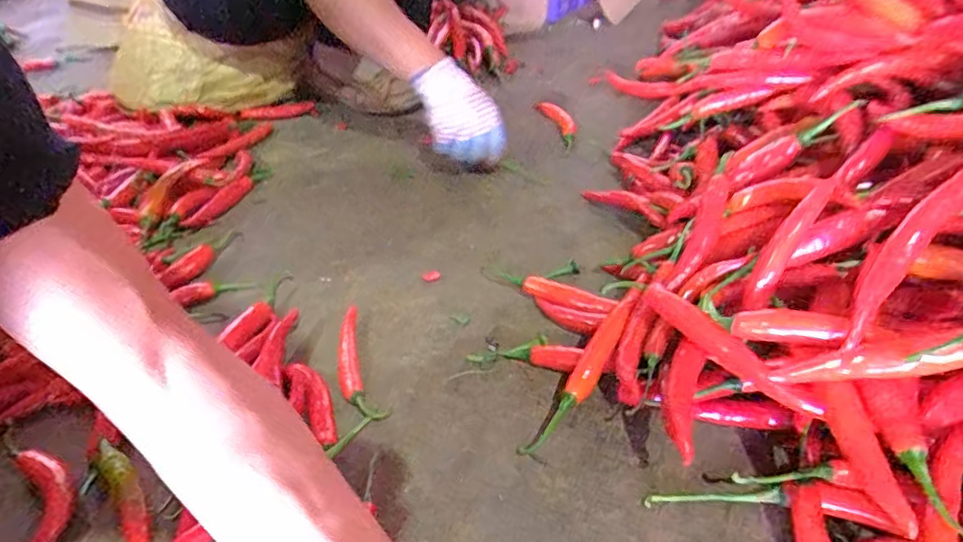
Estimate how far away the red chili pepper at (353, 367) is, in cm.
47.5
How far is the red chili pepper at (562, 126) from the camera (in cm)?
78.1
